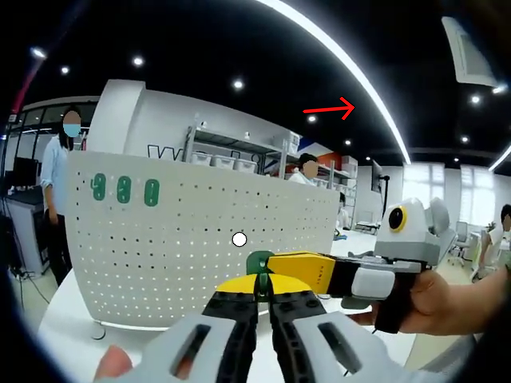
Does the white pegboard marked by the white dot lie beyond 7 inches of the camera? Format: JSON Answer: {"value": true}
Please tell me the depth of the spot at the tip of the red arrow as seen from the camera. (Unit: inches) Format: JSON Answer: {"value_in": 105.4}
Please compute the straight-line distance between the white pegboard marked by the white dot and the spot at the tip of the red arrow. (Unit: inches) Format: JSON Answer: {"value_in": 139.2}
